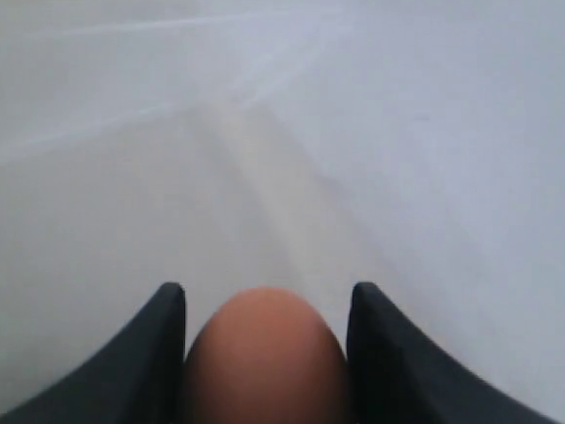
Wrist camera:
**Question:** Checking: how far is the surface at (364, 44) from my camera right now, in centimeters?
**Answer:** ~22.6 cm

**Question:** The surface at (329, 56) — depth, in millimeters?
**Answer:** ~237 mm

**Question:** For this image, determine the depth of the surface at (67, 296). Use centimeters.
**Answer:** ~15.7 cm

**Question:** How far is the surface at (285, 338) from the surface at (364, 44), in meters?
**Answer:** ~0.173 m

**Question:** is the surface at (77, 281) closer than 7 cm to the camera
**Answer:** no

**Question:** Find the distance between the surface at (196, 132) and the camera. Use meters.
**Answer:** ~0.226 m

